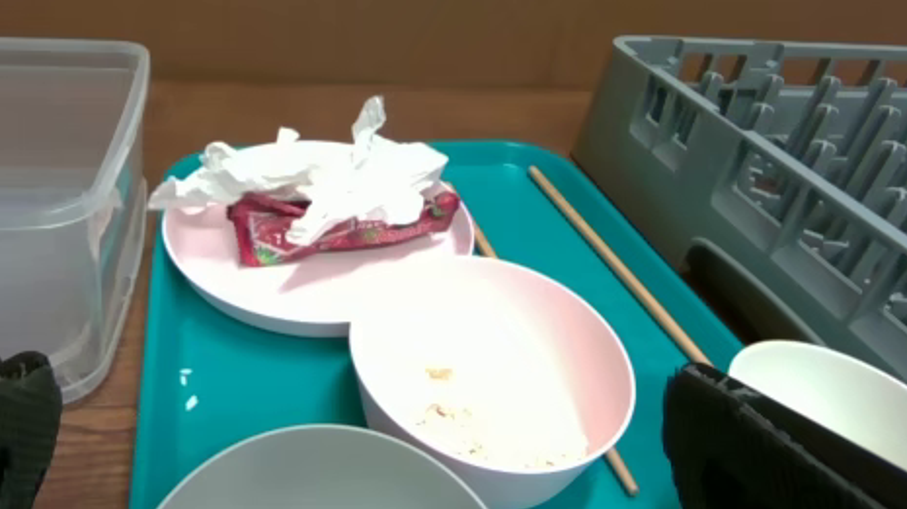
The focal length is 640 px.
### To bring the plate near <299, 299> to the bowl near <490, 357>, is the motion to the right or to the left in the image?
Right.

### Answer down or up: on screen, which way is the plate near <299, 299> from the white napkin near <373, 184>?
Down.

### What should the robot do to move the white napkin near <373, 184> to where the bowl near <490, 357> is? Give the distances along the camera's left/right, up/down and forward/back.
Right by 58 mm, down by 85 mm and back by 64 mm.

